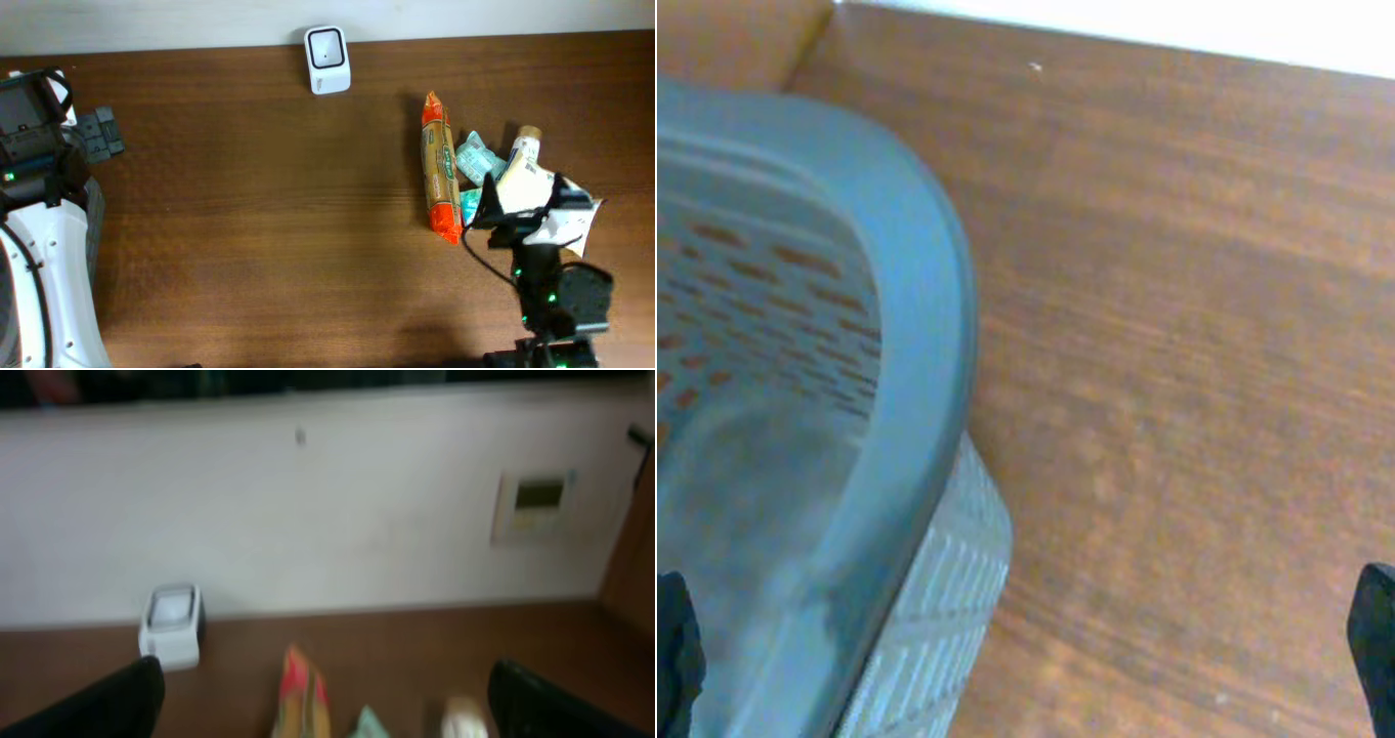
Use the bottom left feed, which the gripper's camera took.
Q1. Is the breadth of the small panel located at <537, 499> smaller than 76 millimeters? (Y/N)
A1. N

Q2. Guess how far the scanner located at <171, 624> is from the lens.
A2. 542 millimeters

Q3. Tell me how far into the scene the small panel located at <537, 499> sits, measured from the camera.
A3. 574 millimeters

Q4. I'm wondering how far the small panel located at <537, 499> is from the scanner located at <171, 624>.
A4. 658 millimeters

